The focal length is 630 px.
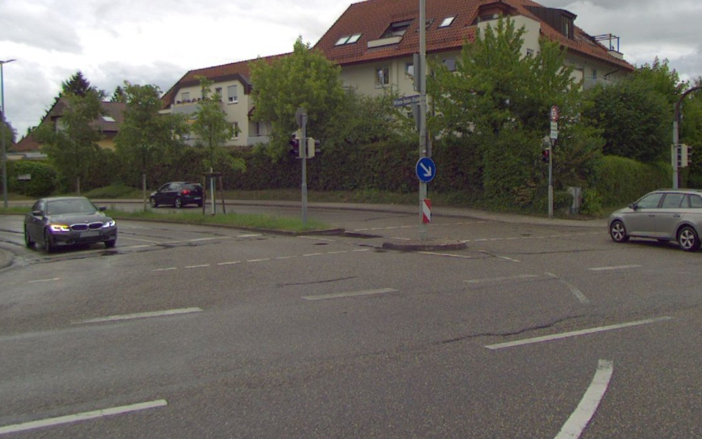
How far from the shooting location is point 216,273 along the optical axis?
34.0ft

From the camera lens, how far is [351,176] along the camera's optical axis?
116 ft

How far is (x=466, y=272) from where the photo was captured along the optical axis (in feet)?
34.6

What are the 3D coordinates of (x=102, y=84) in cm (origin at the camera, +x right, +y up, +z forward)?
(-1303, 678, 3228)

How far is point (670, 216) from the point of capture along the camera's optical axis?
52.7 feet

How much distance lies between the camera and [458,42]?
36.8m

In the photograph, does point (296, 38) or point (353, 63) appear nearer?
point (296, 38)

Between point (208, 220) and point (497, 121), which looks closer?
point (208, 220)

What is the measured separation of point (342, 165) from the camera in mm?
35443

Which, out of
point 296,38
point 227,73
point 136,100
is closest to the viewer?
point 136,100

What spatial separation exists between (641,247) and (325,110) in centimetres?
2486

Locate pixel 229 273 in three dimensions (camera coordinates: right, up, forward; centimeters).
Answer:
(-200, -84, 1038)

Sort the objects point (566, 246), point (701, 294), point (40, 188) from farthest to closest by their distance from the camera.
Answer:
1. point (40, 188)
2. point (566, 246)
3. point (701, 294)

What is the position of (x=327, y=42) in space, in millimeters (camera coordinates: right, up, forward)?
(-1729, 12387, 45109)

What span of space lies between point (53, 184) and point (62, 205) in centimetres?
4329

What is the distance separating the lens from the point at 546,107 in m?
25.2

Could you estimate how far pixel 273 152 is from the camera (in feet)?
126

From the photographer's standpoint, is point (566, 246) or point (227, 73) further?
point (227, 73)

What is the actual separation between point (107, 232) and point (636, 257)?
13090 millimetres

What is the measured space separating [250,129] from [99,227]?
31.0m

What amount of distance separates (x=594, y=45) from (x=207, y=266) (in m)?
42.2

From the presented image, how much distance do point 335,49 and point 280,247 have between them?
3141cm

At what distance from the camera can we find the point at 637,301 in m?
8.17
